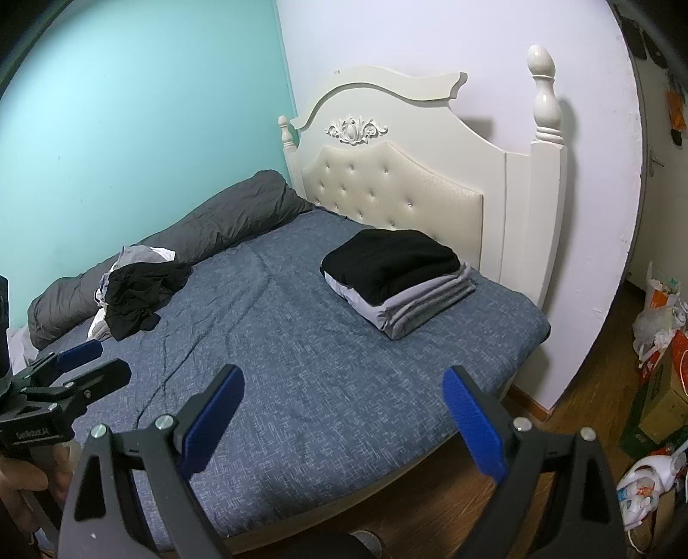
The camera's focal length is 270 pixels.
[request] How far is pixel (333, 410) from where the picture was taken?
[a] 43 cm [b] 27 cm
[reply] [a] 43 cm
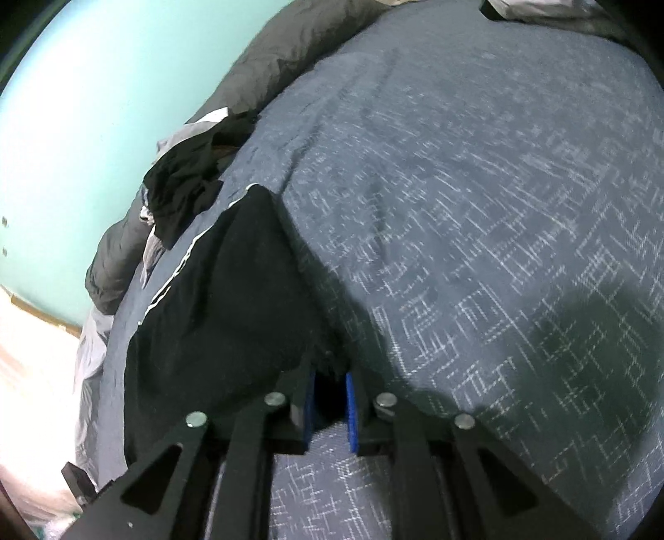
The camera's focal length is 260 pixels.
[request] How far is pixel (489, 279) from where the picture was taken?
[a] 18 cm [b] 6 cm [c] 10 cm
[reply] [c] 10 cm
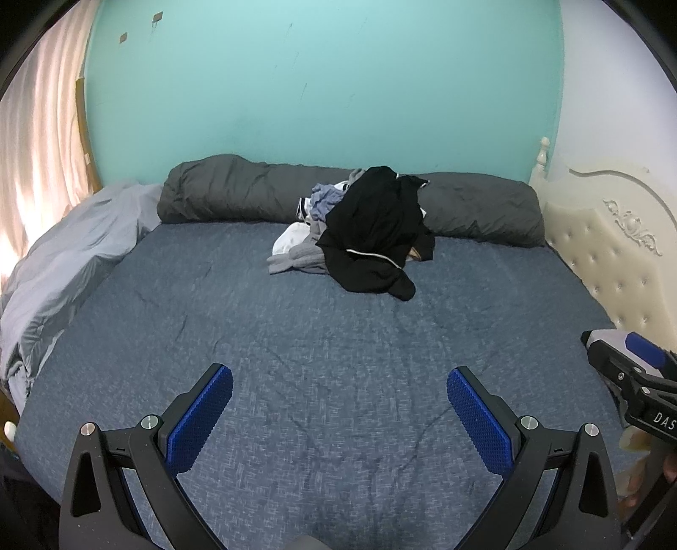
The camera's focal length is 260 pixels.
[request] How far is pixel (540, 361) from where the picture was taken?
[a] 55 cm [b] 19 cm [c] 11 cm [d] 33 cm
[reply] [a] 55 cm
